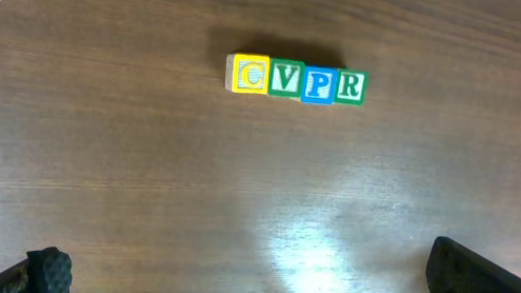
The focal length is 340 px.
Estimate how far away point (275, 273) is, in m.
0.36
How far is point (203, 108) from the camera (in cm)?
30.3
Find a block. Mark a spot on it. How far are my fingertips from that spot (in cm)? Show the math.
Where the fingertips would meet: pixel (235, 265), depth: about 9.5 cm
Block: pixel (248, 67), depth: about 27.4 cm
Ahead = object depth - fingertip depth = 27.4 - 9.5 = 17.9 cm
Right of the fingertips: about 0.9 cm
Down from the fingertips: about -9.4 cm
Total distance = sqrt(ahead^2 + right^2 + down^2) = sqrt(17.9^2 + 0.9^2 + (-9.4)^2) = 20.2 cm
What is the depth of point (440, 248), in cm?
8.7
